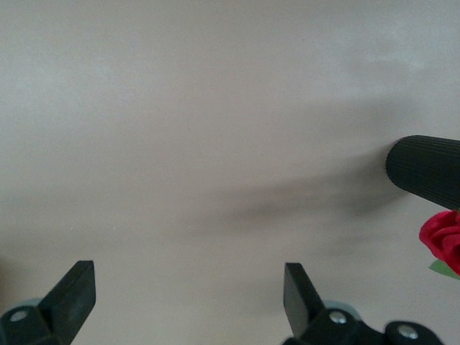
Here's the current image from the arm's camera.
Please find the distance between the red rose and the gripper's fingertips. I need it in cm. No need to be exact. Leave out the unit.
18
